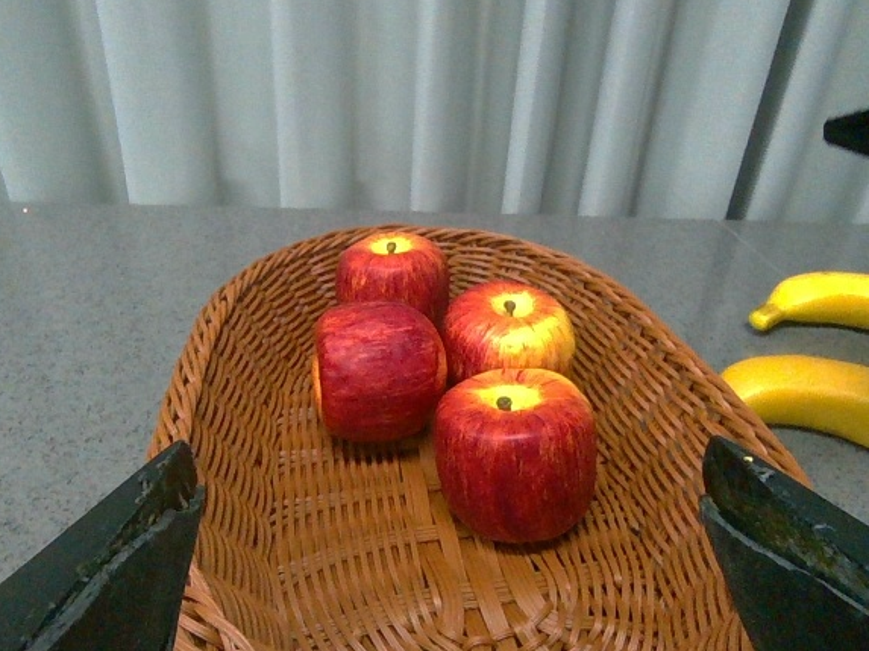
Query: Is the apple basket at (x=225, y=402) leftward or rightward of the gripper?
A: left
B: right
Result: A
Query: How far past the fingertips, in the pointing direction, is the apple basket at (x=225, y=402)?
A: 5.8 inches
B: 3.3 inches
Result: A
